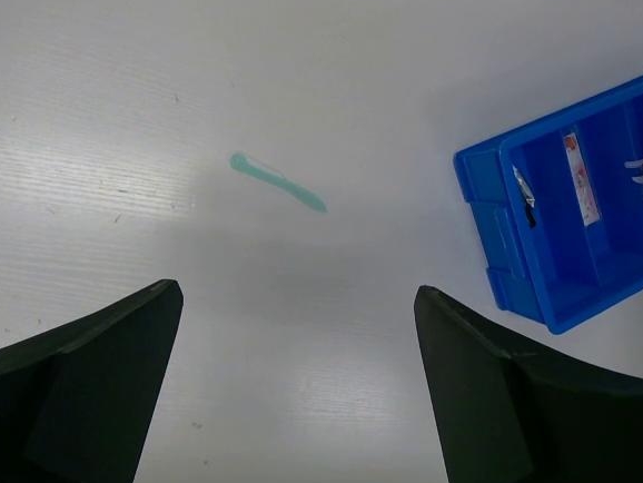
Tell me if pixel column 330, row 476 is nearer to the camera than 0.9 m.
A) Yes
B) No

A

Seen from the camera, which is farther off, pixel column 258, row 449 or pixel column 142, row 42?
A) pixel column 258, row 449
B) pixel column 142, row 42

A

Which object has the greater depth, pixel column 485, row 350 or pixel column 641, row 190?
A) pixel column 485, row 350
B) pixel column 641, row 190

B

Tell me how far into the scene pixel column 15, row 53 sits, measured from the camera.
A) 0.709 m
B) 0.352 m
C) 1.427 m

B

Distance from pixel column 258, row 449 to pixel column 641, row 190?
A) 0.830 m
B) 0.487 m

B

From this vantage point, how far off is pixel column 625, row 196?
A) 0.488 m
B) 0.687 m

A

What's the as-the-crow-flies distance from pixel column 142, row 42 to pixel column 330, row 476?
A) 0.324 m
B) 0.467 m
C) 0.673 m
D) 0.225 m

B

